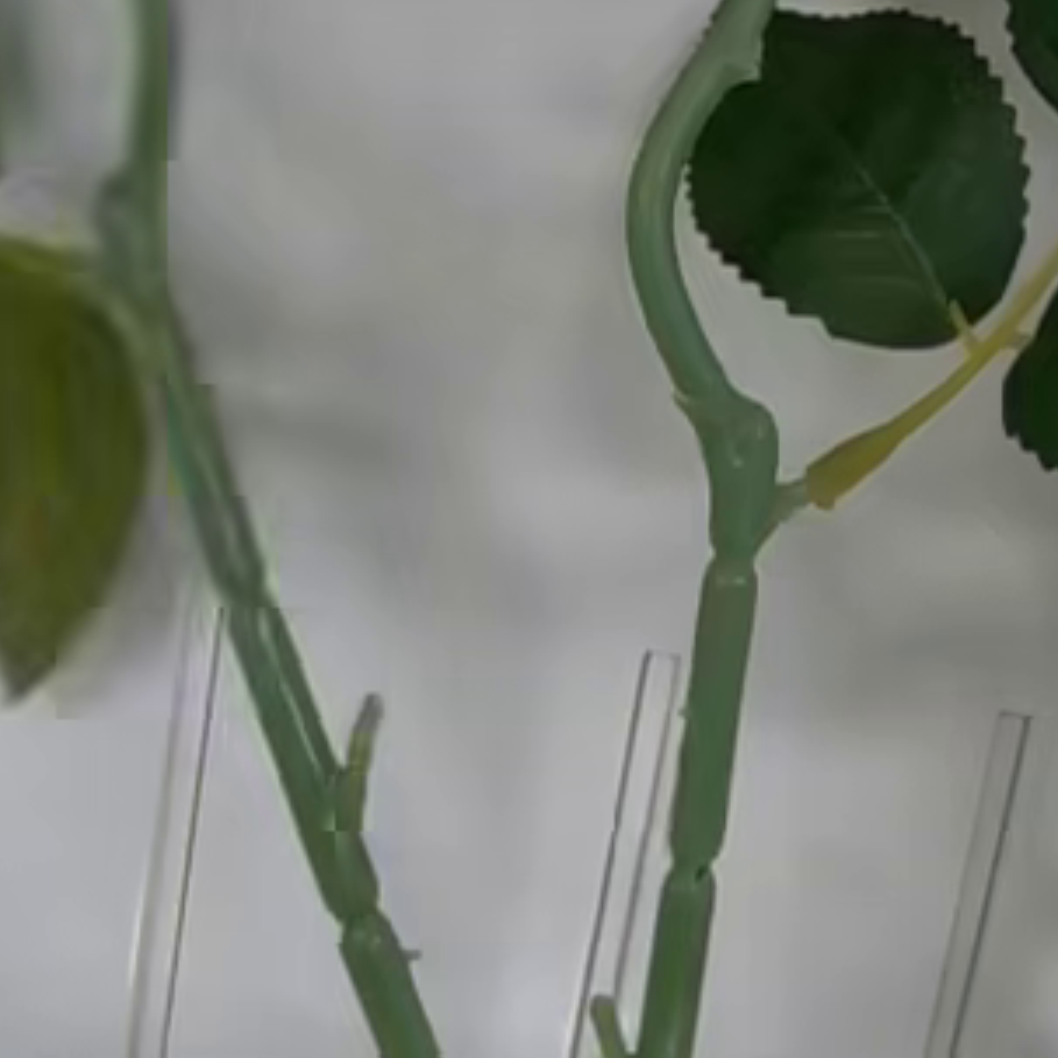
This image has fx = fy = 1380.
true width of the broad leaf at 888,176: 0.03 meters
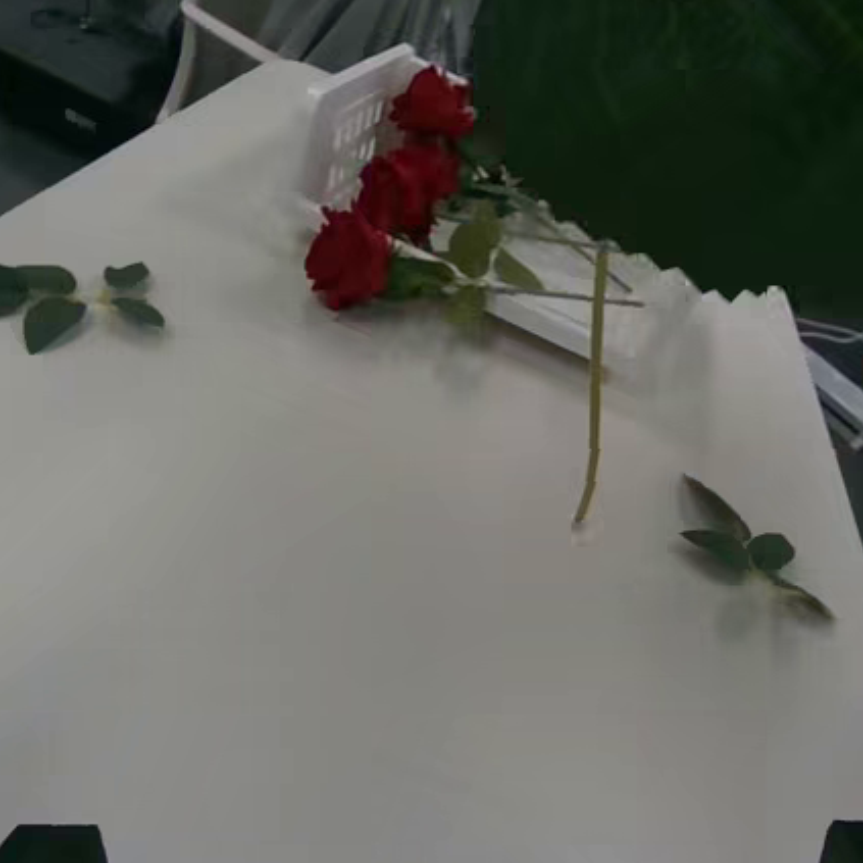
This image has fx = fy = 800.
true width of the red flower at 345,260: 0.07 meters
